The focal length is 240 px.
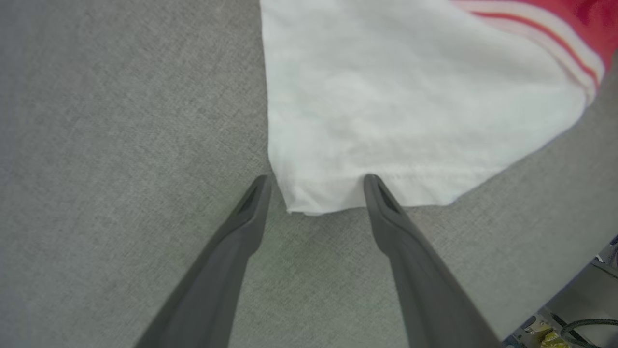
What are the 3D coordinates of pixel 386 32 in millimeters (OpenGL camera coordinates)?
(33, 56, -98)

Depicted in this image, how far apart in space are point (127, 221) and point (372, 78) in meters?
0.14

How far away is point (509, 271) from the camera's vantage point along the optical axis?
140 millimetres

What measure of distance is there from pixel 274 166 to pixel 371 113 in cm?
5.2

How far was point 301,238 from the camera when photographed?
0.12 metres

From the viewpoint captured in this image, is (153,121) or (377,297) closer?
(153,121)

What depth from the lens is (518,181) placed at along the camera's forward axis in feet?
0.41

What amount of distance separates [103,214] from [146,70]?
7.9 centimetres

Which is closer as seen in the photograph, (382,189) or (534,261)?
(382,189)

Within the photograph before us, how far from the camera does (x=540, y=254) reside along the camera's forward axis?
0.14m

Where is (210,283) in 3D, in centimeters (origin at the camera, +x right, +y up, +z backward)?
(-2.6, -3.1, -6.1)

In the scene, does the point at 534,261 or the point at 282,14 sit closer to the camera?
the point at 282,14

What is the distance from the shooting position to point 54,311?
136 millimetres

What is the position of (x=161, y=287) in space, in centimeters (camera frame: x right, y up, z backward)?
(-8.3, -6.9, -13.0)

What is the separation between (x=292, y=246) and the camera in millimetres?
126

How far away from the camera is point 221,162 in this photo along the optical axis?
116mm

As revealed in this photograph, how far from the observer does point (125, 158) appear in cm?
11.6

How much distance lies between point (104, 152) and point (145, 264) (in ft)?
0.21

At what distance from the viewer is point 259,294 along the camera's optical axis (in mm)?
132

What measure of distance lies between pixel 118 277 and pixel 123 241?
0.080ft

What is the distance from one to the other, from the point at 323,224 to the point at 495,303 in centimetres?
13.0
